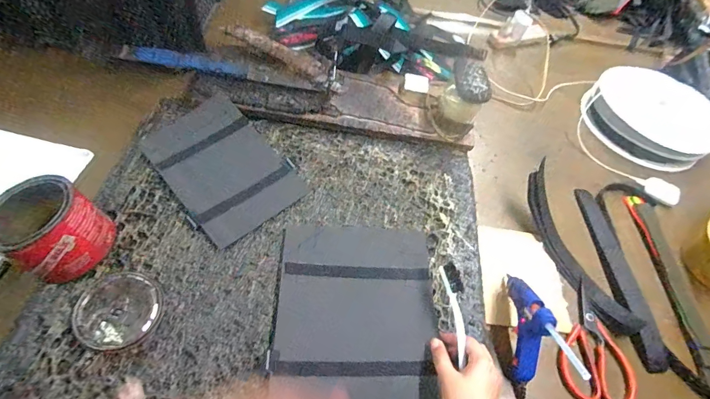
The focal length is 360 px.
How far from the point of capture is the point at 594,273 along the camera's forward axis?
23.33 inches

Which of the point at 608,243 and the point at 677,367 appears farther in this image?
the point at 608,243

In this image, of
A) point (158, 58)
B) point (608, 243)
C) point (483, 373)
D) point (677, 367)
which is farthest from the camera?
point (158, 58)

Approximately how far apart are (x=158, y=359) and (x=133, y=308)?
72mm

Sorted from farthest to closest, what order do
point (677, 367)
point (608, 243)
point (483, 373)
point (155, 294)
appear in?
point (608, 243), point (677, 367), point (155, 294), point (483, 373)

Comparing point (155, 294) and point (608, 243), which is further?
point (608, 243)

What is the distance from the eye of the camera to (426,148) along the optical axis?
67.8 centimetres

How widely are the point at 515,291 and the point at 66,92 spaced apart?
0.97m

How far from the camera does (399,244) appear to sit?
1.797 feet

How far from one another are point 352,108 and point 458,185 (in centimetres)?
24.3

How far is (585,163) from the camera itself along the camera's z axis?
2.448 feet

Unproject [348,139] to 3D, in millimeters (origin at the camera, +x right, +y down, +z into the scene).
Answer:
(-11, -110, 663)

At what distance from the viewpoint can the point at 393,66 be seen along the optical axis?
2.630 ft

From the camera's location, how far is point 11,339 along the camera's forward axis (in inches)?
16.28

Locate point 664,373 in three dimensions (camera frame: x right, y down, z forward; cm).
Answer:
(43.5, 24.5, 50.3)

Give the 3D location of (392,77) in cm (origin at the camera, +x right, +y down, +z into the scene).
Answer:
(7.8, -25.7, 76.9)

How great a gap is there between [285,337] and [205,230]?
19.8cm

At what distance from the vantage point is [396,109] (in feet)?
2.31

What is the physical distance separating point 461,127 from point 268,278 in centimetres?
42.5

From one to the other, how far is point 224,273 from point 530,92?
0.75 metres

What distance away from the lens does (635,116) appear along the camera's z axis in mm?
748

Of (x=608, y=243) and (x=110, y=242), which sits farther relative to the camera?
(x=608, y=243)

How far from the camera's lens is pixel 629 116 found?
2.443ft
